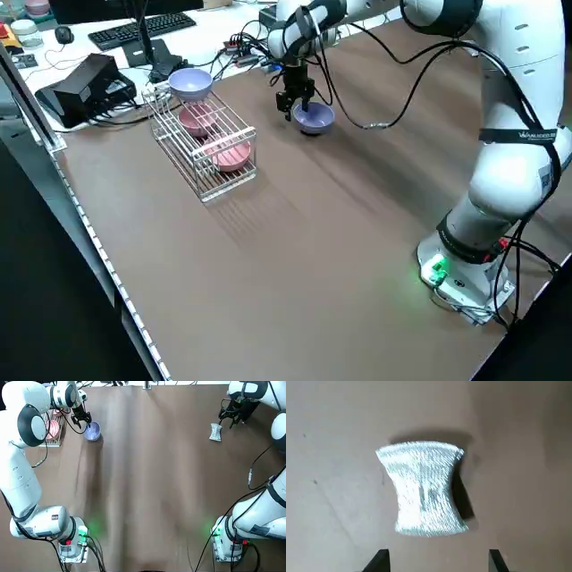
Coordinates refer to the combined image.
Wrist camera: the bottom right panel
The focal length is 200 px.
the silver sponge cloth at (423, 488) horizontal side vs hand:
left
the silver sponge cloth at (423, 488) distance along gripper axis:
3.4 inches
